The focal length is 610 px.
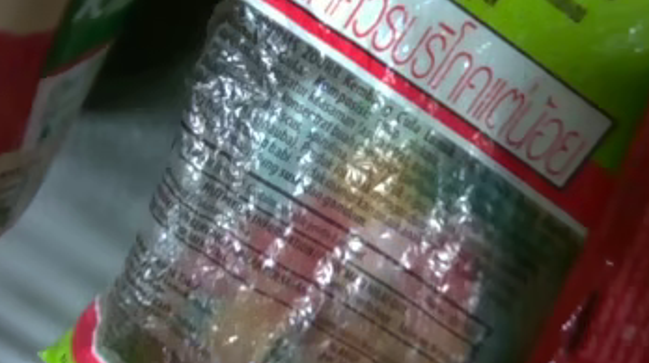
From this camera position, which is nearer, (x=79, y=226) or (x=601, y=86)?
(x=601, y=86)

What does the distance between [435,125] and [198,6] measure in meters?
0.060

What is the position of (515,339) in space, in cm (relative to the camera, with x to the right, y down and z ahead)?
(2.9, 2.4, 8.8)

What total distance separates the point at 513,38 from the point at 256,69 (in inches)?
1.44

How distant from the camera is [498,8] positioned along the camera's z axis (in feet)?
0.263

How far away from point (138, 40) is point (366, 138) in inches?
2.42

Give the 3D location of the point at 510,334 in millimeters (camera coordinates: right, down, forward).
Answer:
(28, 23, 88)

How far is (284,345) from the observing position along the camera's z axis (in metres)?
0.092

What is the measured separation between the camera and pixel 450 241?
0.087 meters

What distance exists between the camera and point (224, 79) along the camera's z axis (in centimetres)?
9.1

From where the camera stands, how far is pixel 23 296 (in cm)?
14.8

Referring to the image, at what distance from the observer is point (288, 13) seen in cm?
8.7

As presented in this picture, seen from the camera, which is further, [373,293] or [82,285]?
[82,285]

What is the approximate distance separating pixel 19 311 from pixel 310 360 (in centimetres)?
8.9

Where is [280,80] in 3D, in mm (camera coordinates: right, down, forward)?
(-6, -14, 89)

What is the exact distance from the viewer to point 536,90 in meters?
0.082

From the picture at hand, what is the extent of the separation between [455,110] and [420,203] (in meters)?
0.014

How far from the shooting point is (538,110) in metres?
0.082

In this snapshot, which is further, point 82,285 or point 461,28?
point 82,285

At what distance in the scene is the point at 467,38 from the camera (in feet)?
0.269

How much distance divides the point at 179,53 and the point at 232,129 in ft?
0.136
